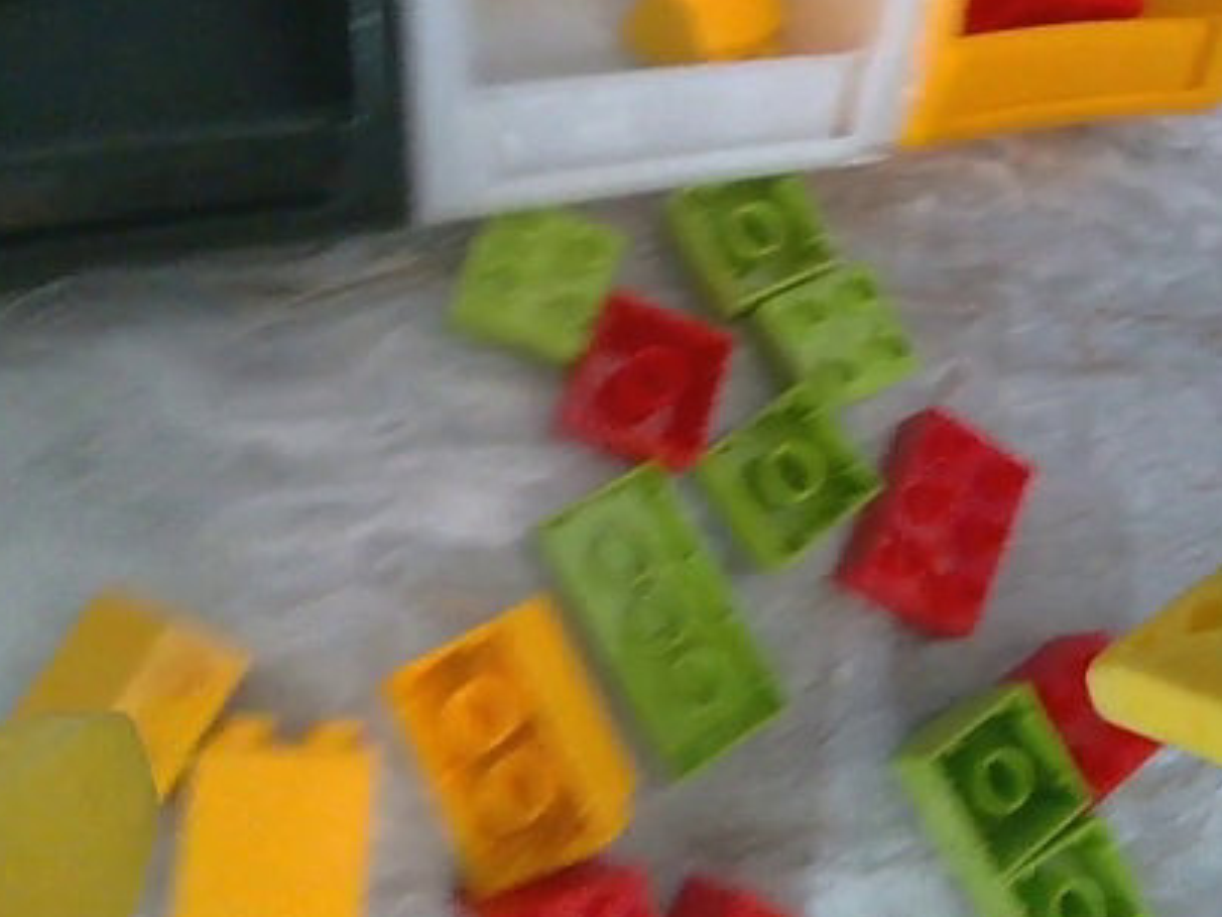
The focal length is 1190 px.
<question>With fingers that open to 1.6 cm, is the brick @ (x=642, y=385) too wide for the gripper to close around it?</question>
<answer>Yep.</answer>
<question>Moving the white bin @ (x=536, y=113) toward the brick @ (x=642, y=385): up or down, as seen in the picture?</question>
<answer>Down.</answer>
